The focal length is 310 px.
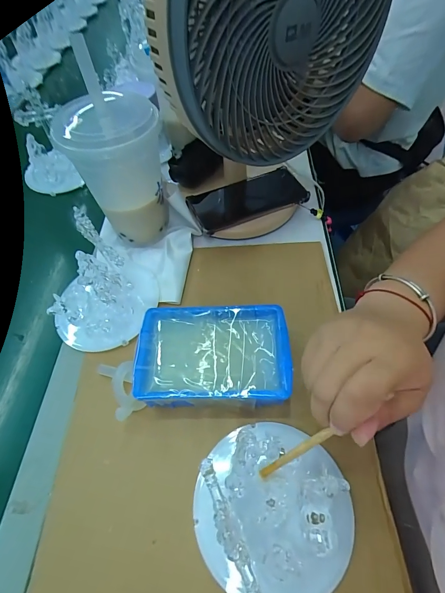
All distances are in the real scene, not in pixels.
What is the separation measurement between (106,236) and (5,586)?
15.25 inches

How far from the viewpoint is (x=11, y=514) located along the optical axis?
28.2cm

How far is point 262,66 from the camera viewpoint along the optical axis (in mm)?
275

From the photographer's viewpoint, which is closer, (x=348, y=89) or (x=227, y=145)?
(x=227, y=145)

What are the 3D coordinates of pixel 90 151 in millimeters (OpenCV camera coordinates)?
(-131, -144, 311)

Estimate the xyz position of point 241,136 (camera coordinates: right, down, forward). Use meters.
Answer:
(0.018, -0.154, 0.301)

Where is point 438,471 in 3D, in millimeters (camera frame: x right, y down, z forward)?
(147, 119, 212)

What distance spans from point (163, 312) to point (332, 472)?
215 mm

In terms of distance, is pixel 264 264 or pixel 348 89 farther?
pixel 264 264

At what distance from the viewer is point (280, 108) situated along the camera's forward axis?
0.306m

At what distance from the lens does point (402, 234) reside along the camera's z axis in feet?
2.067

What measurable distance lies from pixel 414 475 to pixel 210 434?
0.633 feet

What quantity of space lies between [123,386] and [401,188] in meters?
0.643

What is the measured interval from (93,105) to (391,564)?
496 millimetres

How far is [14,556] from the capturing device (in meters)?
0.266

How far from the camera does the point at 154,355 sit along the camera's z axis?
0.995ft

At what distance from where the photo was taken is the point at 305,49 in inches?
11.04

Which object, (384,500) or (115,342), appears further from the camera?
(115,342)

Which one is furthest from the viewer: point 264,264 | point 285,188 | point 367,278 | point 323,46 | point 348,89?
point 367,278

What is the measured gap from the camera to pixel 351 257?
2.571ft

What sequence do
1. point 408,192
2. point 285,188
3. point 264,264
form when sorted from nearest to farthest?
point 264,264, point 285,188, point 408,192

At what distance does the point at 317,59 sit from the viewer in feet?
0.967

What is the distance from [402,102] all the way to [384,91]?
37mm
